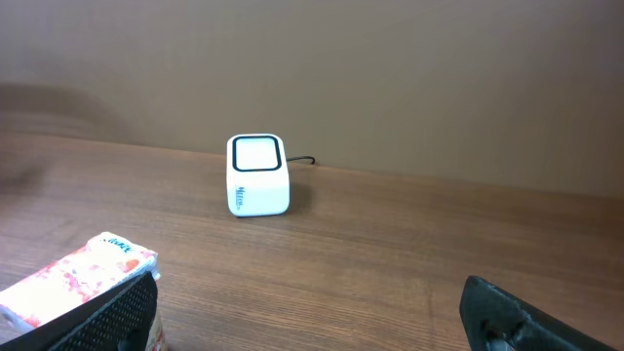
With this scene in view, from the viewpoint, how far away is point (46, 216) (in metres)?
0.448

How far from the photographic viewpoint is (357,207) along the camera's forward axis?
0.501m

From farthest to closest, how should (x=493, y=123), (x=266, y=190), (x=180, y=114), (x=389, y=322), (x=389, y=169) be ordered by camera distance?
(x=180, y=114) > (x=389, y=169) > (x=493, y=123) > (x=266, y=190) > (x=389, y=322)

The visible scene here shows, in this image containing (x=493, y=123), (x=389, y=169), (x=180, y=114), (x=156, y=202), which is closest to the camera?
(x=156, y=202)

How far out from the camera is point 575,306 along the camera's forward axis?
33.1 cm

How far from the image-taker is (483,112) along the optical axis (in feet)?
1.768

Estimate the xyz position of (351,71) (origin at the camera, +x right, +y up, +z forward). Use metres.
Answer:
(0.075, 0.180, 0.554)

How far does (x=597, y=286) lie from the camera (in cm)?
35.9

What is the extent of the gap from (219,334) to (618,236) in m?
0.551

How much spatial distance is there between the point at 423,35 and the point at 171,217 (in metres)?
0.481

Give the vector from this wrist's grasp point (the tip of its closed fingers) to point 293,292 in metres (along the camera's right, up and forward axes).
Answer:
(-0.016, -0.092, 0.242)

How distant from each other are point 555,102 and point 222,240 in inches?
22.05

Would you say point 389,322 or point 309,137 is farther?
point 309,137

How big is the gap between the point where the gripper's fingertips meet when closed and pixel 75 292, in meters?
0.172

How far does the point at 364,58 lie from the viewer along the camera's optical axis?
0.540 meters

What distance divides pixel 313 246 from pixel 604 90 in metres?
0.511

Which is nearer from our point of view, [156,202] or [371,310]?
[371,310]

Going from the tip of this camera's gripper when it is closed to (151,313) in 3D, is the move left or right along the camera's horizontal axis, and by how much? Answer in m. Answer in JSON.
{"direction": "left", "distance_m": 0.046}

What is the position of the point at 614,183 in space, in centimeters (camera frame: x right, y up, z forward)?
(53.1, -1.6, 54.4)

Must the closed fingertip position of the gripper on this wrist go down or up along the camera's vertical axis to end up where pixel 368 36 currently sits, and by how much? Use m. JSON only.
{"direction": "up", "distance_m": 0.264}

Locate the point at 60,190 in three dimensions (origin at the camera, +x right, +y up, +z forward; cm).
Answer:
(-40.9, -2.7, 51.6)

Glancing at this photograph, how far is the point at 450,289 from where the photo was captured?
34.8 centimetres

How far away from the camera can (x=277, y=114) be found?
0.617 meters

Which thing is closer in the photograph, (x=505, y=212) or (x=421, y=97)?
(x=505, y=212)

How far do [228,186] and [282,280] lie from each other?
0.160 m

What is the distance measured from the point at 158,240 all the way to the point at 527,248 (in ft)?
1.600

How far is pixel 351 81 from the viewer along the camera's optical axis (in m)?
0.561
